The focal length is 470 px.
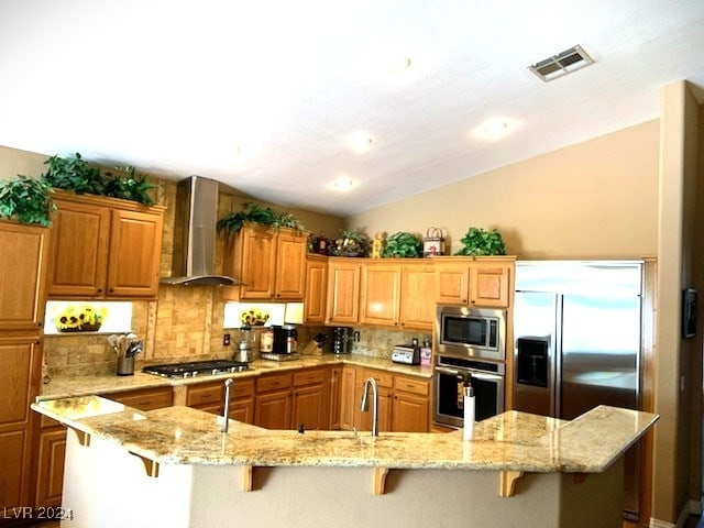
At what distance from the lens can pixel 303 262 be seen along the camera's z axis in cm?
557

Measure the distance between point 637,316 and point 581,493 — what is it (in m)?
2.05

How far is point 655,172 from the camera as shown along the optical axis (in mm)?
4285

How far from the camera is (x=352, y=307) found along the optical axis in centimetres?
583

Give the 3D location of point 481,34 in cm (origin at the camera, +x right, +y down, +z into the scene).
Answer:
(76, -135, 279)

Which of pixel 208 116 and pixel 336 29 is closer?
pixel 336 29

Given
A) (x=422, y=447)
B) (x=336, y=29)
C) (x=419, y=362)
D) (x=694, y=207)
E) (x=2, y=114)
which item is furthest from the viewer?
(x=419, y=362)

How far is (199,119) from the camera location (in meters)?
3.48

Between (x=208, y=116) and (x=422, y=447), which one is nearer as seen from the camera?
(x=422, y=447)

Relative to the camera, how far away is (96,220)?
380 cm

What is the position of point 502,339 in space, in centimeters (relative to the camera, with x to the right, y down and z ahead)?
(143, 72, 449)

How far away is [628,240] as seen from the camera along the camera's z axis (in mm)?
4375

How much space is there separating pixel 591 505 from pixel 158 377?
10.9ft

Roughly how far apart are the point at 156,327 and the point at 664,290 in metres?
4.37

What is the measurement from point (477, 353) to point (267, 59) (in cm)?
327

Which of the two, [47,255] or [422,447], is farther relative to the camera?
[47,255]

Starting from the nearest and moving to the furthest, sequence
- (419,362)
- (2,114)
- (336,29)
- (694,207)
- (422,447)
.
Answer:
(422,447), (336,29), (2,114), (694,207), (419,362)

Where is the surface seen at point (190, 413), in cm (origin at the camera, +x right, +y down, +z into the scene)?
(-88, 82, 259)

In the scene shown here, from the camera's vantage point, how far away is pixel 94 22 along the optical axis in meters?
2.37

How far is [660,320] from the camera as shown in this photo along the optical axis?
3.60m

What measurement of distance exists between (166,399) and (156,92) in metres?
2.44

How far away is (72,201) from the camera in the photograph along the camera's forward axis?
3.65 meters

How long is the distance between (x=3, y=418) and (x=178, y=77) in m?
2.48
